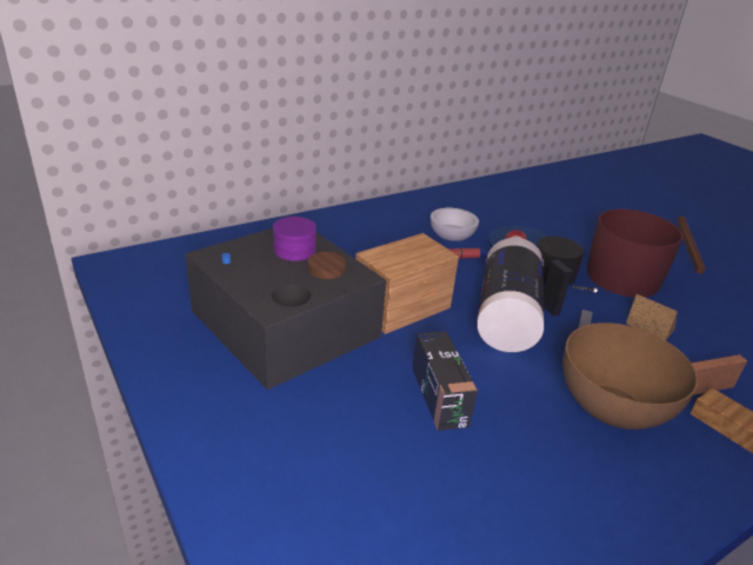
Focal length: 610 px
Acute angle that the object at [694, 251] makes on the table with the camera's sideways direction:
76°
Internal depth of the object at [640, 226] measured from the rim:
7.2 centimetres
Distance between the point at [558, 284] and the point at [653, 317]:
11.4 centimetres
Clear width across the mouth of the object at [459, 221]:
6.0 centimetres
